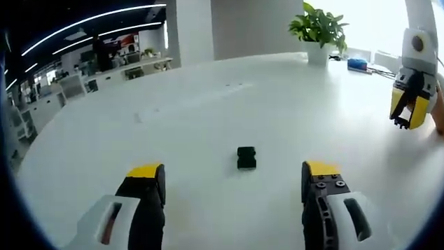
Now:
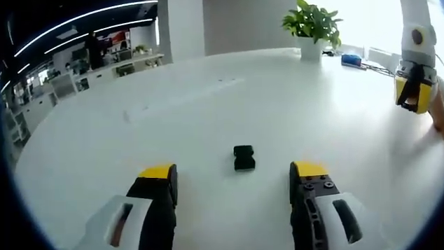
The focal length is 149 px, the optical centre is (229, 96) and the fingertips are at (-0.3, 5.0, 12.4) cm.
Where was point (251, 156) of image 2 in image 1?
[253, 156]
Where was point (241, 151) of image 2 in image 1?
[244, 152]
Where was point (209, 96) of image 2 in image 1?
[218, 100]
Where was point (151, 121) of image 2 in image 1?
[160, 123]
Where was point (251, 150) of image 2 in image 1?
[253, 150]
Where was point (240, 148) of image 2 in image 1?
[243, 148]
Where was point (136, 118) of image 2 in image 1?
[144, 121]
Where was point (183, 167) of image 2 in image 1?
[187, 167]
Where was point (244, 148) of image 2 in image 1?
[246, 149]
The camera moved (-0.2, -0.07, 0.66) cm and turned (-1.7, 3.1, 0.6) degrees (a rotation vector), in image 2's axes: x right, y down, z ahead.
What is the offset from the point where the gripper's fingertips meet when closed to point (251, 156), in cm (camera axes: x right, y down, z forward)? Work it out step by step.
In image 1: (253, 156)
Lens distortion: small
Corrected for the turn = (253, 156) rotated by (1.7, -3.1, -0.6) degrees = (245, 150)
Shift in x = 245 − 251 = -6 px, too small to triangulate
Depth ≈ 14.0 cm
Right of the camera ≈ 2.1 cm
Down from the camera ≈ 6.0 cm
From the fingertips = (right, down, depth) − fingertips = (2.1, 6.0, 14.0) − (-0.3, 5.0, 12.4) = (2.4, 1.0, 1.6) cm
Is that point where the fingertips would close? no
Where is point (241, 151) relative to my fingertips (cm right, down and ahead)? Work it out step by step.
In image 1: (244, 152)
Lens distortion: small
Corrected for the turn = (244, 152) rotated by (1.7, -3.1, -0.6) degrees = (236, 147)
Shift in x = 236 − 241 = -5 px, too small to triangulate
Depth ≈ 14.6 cm
Right of the camera ≈ 1.3 cm
Down from the camera ≈ 5.7 cm
From the fingertips = (right, down, depth) − fingertips = (1.3, 5.7, 14.6) − (-0.3, 5.0, 12.4) = (1.6, 0.7, 2.2) cm
Is that point where the fingertips would close? no
